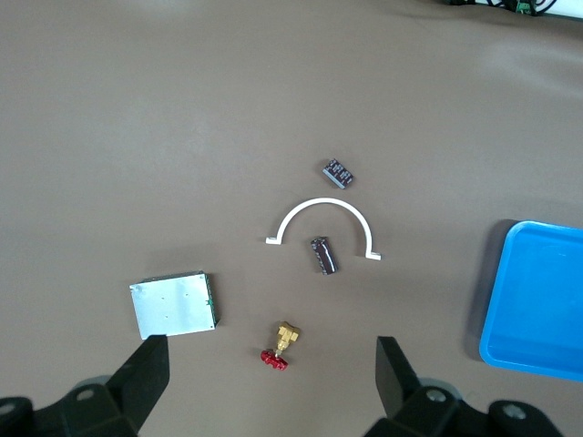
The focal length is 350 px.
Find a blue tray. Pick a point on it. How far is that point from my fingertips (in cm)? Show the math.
Where the fingertips would meet: pixel (272, 355), depth ≈ 16.4 cm
Blue tray: pixel (533, 327), depth ≈ 63.7 cm
Forward = object depth − fingertip depth = 63.7 − 16.4 = 47.3 cm
Right of the fingertips ≈ 44.5 cm
Down from the fingertips ≈ 12.9 cm
Total distance = √(forward² + right² + down²) = √(47.3² + 44.5² + 12.9²) = 66.2 cm
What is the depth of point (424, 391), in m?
0.108
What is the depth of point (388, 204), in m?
0.617
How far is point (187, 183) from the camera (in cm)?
61.3
